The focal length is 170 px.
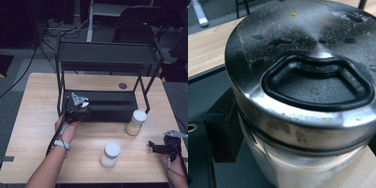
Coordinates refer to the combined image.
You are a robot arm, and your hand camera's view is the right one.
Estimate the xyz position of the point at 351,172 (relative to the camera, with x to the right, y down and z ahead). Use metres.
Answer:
(0.073, 0.083, 0.176)

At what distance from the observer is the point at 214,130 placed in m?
0.076

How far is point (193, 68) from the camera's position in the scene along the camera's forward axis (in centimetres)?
28.6

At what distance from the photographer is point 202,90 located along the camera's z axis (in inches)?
9.69

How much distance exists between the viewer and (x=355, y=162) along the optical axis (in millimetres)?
182

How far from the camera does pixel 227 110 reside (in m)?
0.078

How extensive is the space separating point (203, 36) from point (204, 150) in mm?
338

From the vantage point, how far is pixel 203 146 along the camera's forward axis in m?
0.062

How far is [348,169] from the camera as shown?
0.585 feet

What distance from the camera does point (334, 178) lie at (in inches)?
6.85

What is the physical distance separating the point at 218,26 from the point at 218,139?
343 mm

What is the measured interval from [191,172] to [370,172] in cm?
18.3

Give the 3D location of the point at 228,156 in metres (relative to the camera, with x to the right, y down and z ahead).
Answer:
(-0.025, 0.029, 0.079)

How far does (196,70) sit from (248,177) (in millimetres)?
196
